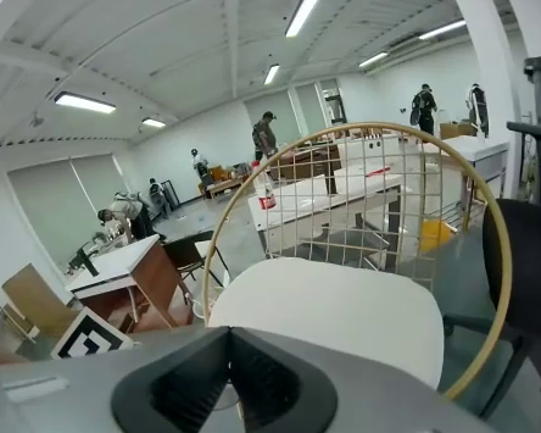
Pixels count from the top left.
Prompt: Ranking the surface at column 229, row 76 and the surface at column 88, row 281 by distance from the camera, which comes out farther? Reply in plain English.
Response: The surface at column 229, row 76 lies farther out.

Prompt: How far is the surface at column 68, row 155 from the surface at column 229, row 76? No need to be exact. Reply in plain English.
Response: The distance is about 413 cm.

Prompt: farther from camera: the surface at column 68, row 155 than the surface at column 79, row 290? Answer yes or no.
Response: yes

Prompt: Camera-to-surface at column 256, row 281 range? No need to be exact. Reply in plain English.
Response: I'd say 39 cm.

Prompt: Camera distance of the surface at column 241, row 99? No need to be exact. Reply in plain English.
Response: About 523 cm from the camera.

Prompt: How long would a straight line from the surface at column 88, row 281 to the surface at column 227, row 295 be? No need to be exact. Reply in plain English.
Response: They're about 103 cm apart.

